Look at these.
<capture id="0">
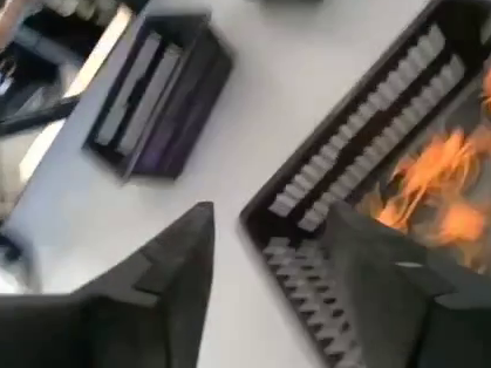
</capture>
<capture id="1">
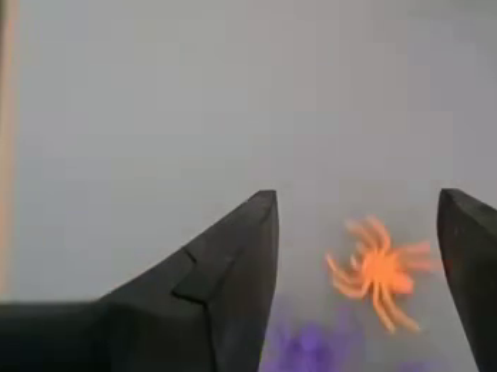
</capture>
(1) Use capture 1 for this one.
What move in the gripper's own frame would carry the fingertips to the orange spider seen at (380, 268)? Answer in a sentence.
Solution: The gripper-frame move from the fingertips to the orange spider seen at (380, 268) is 1.0 centimetres to the right, 3.4 centimetres down and 2.7 centimetres forward.
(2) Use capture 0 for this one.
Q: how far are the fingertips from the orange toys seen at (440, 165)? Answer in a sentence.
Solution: Distance from the claw tips to the orange toys seen at (440, 165) is estimated at 12.0 centimetres.
